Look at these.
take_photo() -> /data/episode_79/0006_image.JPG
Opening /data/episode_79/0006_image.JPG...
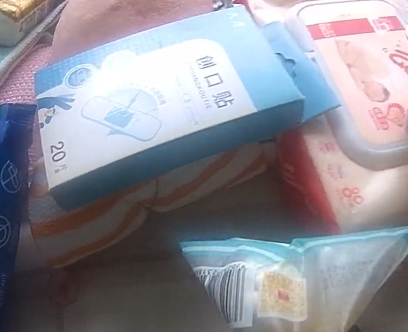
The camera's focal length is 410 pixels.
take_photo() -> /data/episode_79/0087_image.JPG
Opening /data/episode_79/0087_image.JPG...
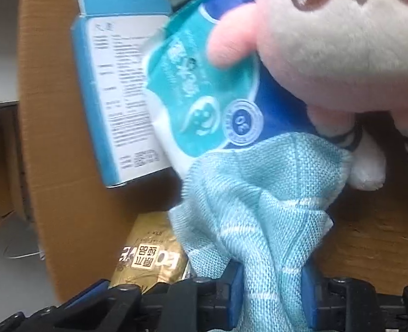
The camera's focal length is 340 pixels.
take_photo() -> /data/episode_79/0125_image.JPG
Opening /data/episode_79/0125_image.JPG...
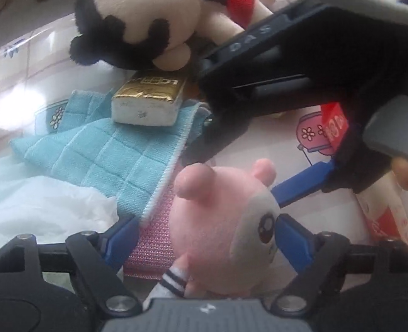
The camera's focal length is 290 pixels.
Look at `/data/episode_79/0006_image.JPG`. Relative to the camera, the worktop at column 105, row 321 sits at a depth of 10.1 inches.
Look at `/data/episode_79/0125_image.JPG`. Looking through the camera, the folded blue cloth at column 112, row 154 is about 8.7 inches away.
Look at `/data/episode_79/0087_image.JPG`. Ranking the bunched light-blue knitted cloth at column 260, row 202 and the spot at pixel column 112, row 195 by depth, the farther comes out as the spot at pixel column 112, row 195.
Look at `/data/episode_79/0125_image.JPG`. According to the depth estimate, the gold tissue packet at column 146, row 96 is 8.8 inches from the camera.
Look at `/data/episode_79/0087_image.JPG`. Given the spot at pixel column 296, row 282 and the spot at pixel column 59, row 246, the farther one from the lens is the spot at pixel column 59, row 246.
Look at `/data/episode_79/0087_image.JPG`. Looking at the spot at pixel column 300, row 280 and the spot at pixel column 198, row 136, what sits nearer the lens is the spot at pixel column 300, row 280.
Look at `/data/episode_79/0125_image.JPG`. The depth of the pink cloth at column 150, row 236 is 8.2 inches.
